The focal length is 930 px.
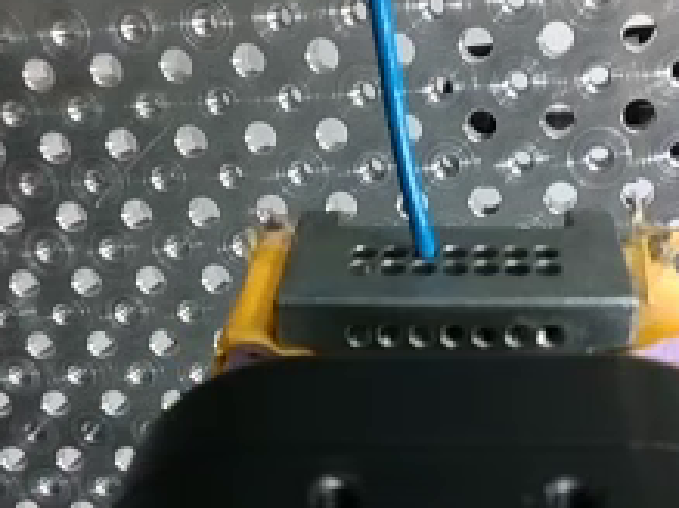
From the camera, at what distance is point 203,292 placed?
0.277 metres

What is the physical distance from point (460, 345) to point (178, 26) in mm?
168

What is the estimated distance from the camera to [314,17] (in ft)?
0.800

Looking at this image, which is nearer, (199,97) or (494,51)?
(494,51)

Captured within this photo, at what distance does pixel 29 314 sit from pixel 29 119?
6.0cm

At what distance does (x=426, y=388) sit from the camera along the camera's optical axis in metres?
0.084

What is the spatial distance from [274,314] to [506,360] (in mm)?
39

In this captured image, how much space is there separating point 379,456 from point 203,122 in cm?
19.5

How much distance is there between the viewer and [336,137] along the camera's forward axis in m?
0.253

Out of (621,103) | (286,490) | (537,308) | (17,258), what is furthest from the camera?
(17,258)

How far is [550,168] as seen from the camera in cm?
24.1

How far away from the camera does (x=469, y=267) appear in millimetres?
116

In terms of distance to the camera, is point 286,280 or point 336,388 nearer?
point 336,388

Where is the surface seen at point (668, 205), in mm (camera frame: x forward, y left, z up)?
(237, -86, 13)

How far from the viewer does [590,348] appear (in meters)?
0.111

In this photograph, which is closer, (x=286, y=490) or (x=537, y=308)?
(x=286, y=490)

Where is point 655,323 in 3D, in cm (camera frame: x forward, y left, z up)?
(11.2, -3.9, -0.9)

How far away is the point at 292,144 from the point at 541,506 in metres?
0.195

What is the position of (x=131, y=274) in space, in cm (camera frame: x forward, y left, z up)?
(28.1, 6.1, -0.6)

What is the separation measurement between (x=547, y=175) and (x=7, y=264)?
0.533 ft

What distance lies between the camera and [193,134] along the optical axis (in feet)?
0.864

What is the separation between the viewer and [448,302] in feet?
0.361

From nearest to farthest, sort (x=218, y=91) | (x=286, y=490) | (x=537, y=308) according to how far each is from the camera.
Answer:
(x=286, y=490) < (x=537, y=308) < (x=218, y=91)
